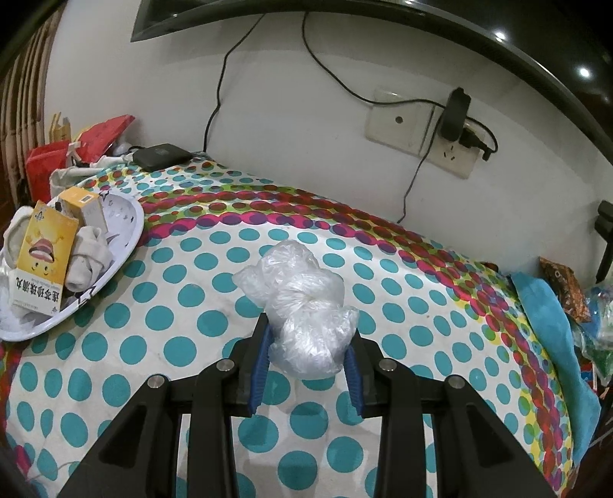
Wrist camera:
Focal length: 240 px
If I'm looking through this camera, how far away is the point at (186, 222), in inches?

10.1in.

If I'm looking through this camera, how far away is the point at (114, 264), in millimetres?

149mm.

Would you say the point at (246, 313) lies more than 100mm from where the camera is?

Yes.

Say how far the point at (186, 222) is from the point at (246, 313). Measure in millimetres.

152mm.

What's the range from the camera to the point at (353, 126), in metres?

0.309m.

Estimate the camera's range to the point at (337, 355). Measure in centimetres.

9.4cm.

